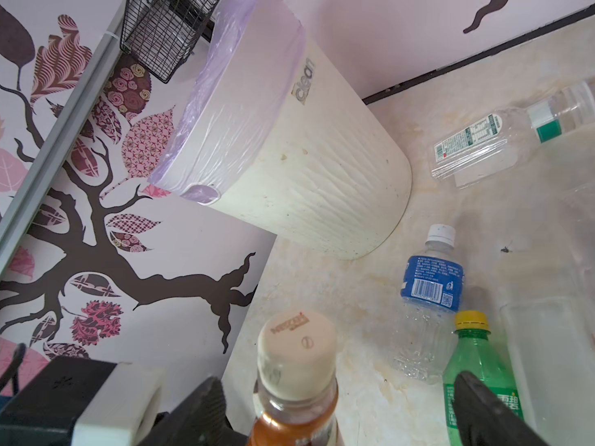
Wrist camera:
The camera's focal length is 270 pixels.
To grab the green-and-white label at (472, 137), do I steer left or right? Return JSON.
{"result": "right"}

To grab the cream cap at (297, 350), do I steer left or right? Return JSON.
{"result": "left"}

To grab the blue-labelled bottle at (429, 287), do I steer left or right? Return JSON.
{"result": "right"}

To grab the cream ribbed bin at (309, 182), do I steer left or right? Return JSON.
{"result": "left"}

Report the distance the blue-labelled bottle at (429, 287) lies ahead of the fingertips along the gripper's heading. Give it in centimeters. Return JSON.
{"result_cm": 17.1}

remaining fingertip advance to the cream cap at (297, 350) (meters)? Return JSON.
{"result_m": 0.020}

